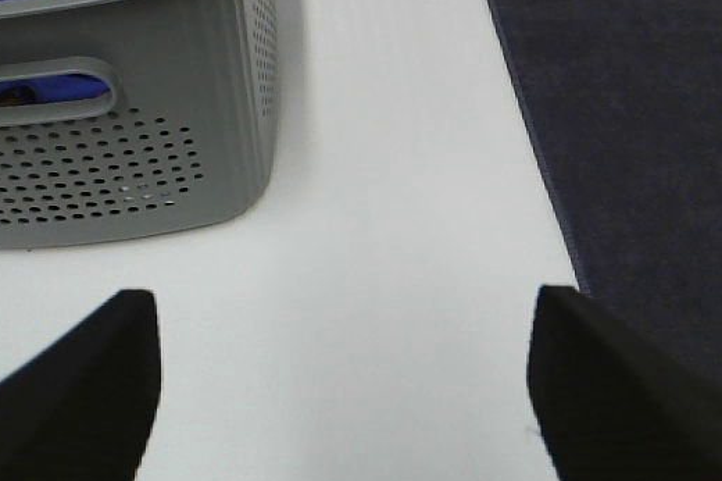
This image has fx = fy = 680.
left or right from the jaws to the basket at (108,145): left
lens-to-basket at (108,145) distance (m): 0.353
